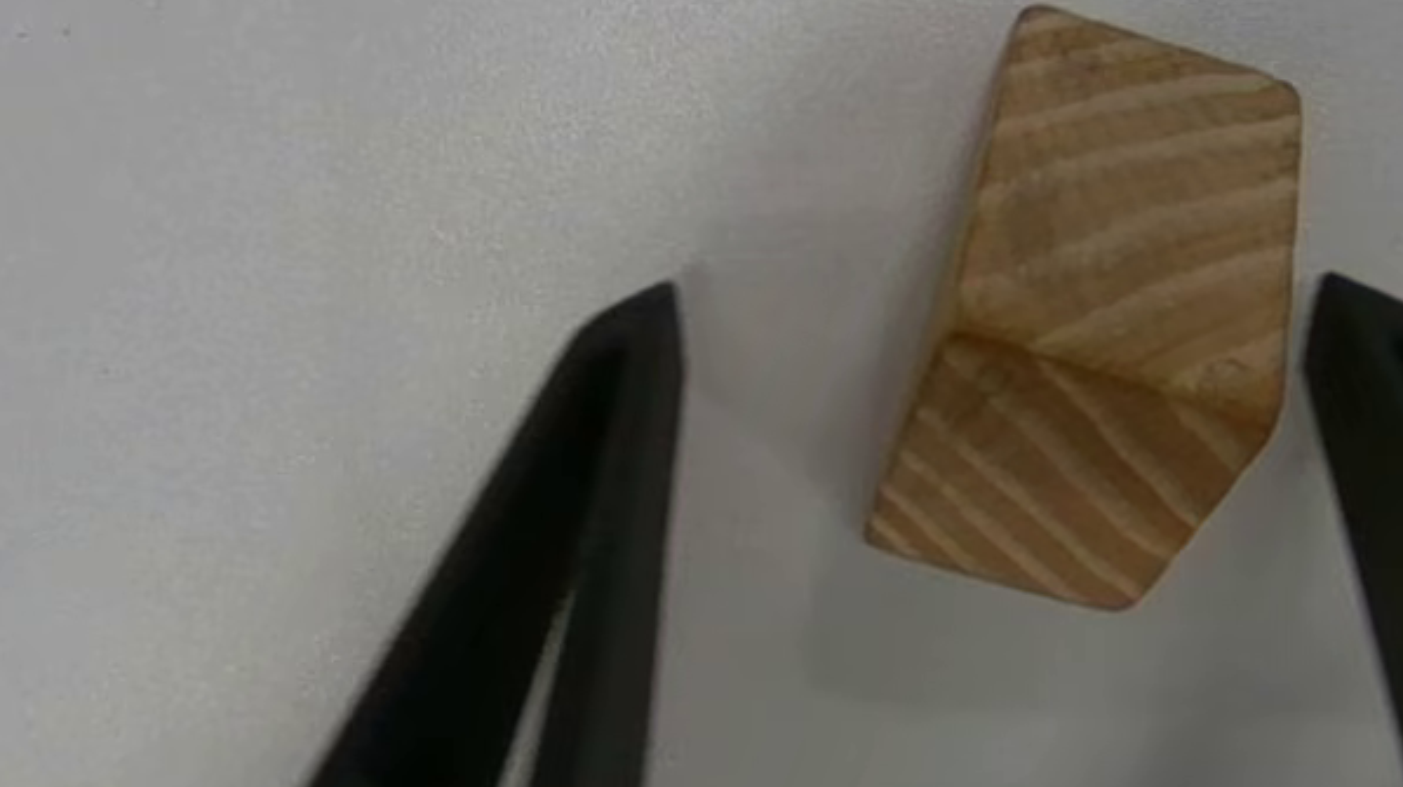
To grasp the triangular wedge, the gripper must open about 2.5 cm.
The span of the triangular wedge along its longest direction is 4.7 cm.
